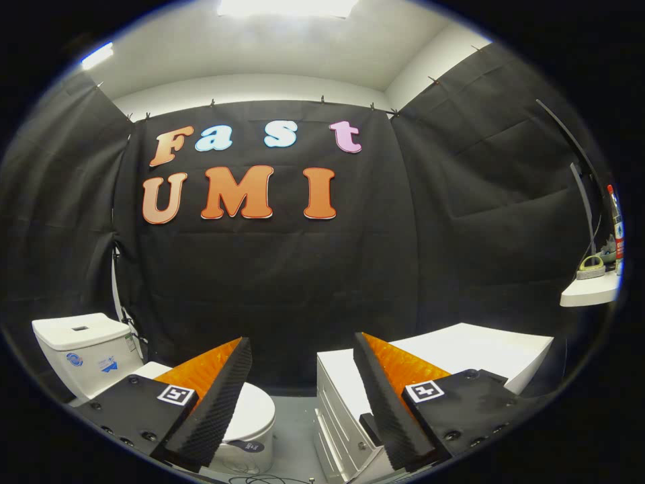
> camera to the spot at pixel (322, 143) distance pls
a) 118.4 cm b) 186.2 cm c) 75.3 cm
a
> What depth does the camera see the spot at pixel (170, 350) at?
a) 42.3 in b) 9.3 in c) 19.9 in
a
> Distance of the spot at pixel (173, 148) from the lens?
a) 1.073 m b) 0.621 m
a
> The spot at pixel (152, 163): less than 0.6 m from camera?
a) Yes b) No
b
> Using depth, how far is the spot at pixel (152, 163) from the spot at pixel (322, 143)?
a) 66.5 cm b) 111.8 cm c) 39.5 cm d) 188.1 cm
b
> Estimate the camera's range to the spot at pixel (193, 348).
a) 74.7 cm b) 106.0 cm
b
